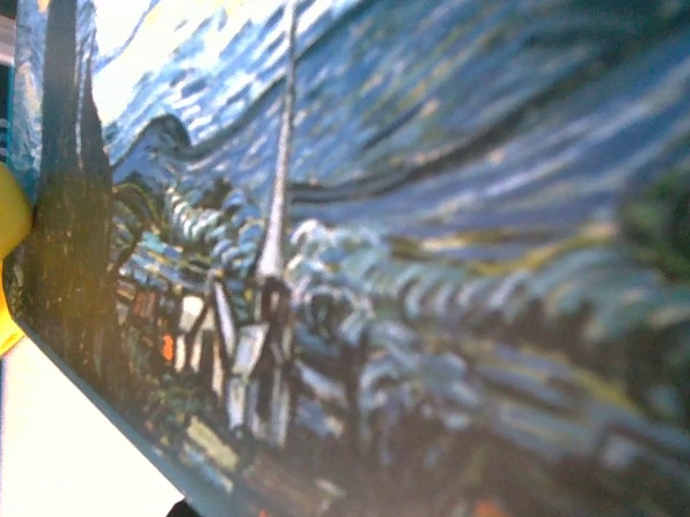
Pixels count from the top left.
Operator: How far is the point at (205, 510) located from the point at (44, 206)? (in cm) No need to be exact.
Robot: 7 centimetres
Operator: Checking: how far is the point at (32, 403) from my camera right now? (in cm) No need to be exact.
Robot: 42 centimetres
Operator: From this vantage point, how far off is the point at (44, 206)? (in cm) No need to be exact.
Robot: 10 centimetres
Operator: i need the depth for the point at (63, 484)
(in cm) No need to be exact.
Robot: 34 centimetres
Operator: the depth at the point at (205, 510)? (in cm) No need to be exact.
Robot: 6 centimetres
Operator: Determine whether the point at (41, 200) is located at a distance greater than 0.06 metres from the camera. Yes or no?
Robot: yes
